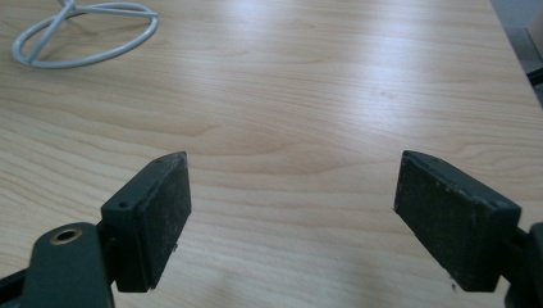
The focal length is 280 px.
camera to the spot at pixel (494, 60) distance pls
22.2 cm
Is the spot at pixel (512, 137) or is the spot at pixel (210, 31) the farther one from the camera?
The spot at pixel (210, 31)
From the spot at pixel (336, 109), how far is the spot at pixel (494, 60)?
14.7 cm
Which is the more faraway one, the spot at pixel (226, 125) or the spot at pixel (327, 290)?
The spot at pixel (226, 125)
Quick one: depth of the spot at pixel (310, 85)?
20.8 cm
